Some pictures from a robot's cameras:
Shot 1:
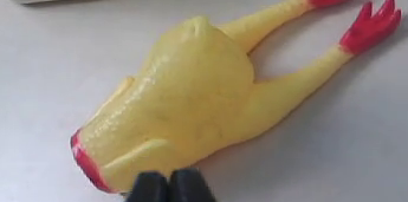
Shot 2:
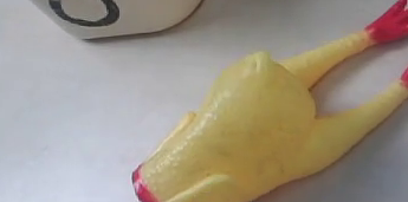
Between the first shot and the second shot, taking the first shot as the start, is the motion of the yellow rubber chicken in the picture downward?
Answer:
yes
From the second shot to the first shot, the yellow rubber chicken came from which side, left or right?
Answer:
right
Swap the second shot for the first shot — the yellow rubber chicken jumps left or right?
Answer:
left
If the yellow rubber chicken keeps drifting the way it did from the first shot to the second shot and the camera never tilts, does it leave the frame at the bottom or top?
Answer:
bottom
